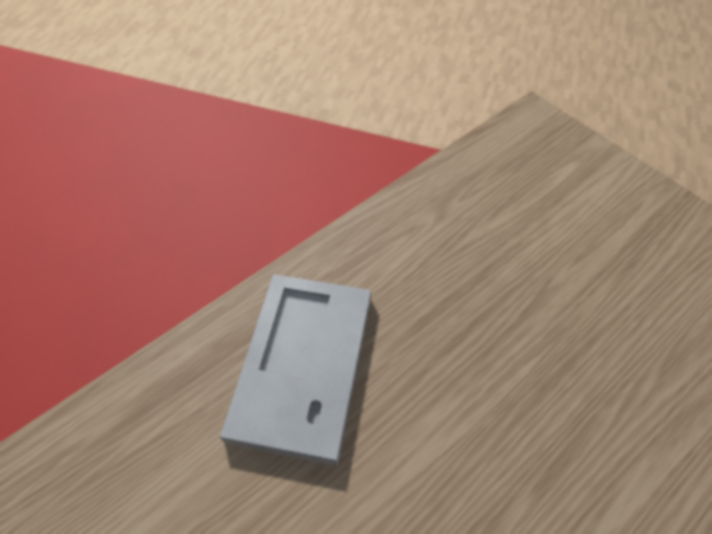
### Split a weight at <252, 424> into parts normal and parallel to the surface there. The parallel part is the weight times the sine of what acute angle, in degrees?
0

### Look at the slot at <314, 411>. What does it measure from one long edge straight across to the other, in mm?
6

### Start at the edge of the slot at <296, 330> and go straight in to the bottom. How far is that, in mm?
4

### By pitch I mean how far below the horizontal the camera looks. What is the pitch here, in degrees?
57

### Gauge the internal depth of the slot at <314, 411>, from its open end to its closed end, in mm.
5

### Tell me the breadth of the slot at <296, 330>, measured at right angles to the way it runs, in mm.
27

